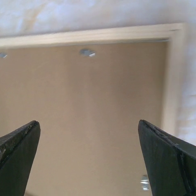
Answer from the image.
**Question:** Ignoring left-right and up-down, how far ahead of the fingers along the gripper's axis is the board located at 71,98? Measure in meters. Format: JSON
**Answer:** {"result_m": 0.107}

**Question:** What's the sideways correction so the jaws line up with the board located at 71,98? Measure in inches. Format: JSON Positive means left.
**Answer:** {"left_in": 1.3}

